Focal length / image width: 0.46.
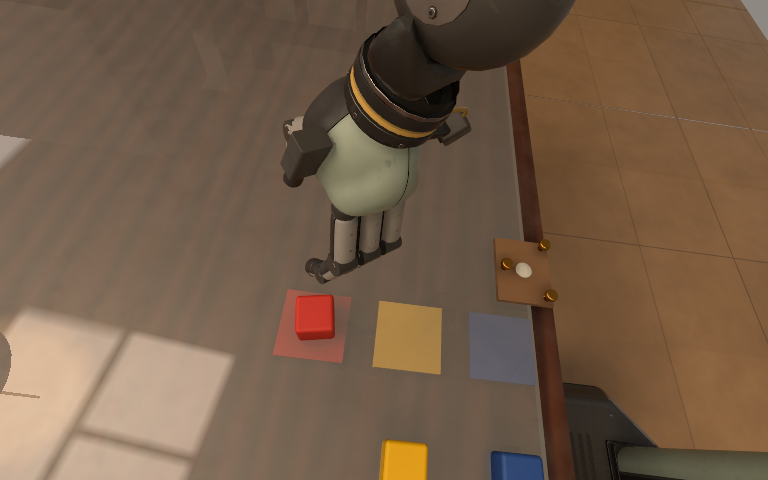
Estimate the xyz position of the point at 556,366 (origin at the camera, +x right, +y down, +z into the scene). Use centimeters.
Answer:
(23.9, 17.5, 50.5)

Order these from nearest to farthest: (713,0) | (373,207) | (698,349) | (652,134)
(373,207) → (698,349) → (652,134) → (713,0)

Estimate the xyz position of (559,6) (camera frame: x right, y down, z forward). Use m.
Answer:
(0.063, -0.084, 0.131)

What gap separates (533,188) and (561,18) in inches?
21.69

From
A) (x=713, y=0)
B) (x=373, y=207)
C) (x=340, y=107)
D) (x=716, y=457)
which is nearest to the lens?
(x=340, y=107)

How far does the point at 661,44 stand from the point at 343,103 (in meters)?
2.95

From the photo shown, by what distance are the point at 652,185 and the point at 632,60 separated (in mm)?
959

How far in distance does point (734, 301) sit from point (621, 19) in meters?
1.92

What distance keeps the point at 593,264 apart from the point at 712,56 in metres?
1.91

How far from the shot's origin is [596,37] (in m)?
2.24

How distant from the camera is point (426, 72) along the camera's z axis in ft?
0.54

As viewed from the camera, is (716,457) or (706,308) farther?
(706,308)

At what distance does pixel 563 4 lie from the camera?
0.13 metres

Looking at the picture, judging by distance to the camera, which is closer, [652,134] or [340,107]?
[340,107]

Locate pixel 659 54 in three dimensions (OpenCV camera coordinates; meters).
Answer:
(1.681, -1.132, 2.224)

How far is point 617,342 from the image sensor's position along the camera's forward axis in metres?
1.32

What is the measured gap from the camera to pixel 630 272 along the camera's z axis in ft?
4.82

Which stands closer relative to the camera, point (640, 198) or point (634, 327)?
point (634, 327)

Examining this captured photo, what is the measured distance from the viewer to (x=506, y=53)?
0.468 feet

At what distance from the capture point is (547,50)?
2.13 metres

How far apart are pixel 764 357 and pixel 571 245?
77.6cm

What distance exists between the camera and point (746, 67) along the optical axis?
2251 mm

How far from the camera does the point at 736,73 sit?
221.0 centimetres
